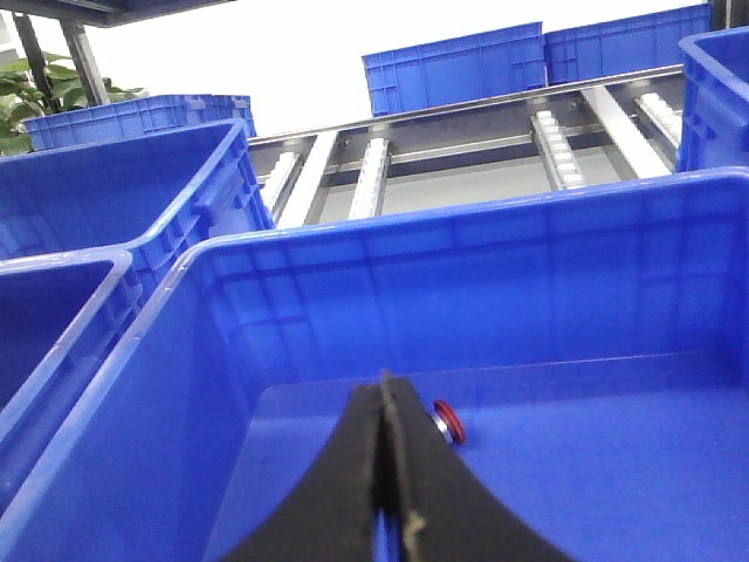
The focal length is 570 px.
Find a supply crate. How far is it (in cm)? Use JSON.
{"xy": [136, 117], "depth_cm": 154.2}
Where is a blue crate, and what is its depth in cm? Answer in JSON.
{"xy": [576, 321], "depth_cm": 47.4}
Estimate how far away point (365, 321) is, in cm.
49.1
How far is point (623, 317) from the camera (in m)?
0.468
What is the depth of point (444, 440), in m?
0.087
